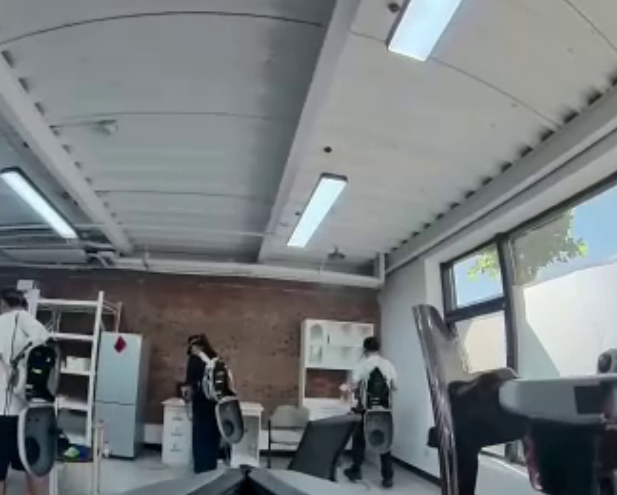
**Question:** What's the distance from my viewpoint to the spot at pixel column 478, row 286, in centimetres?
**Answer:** ~317.2 cm

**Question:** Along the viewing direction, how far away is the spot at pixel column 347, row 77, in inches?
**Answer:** ~69.5 in

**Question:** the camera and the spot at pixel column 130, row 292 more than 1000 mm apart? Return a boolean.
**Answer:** true

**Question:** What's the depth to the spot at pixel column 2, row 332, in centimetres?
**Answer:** ~101.1 cm

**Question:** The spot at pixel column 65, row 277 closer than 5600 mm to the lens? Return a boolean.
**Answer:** true

